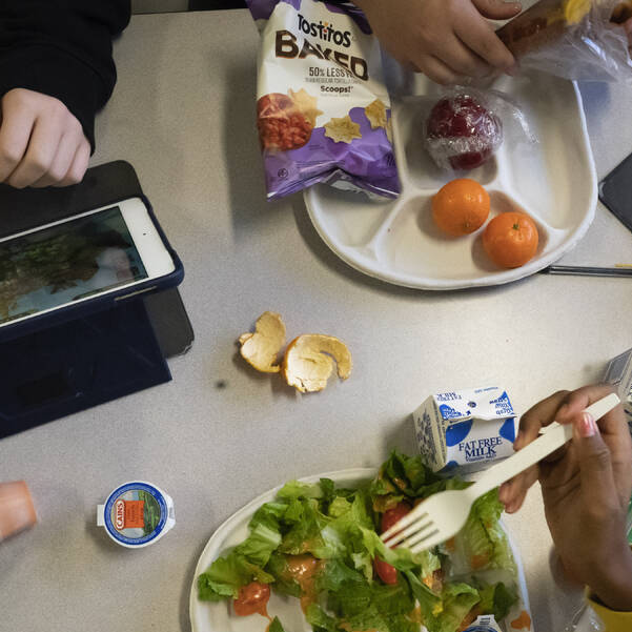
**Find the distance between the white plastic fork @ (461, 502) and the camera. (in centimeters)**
52.5

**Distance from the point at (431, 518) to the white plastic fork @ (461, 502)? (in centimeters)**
2.1

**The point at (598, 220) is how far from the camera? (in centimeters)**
66.7

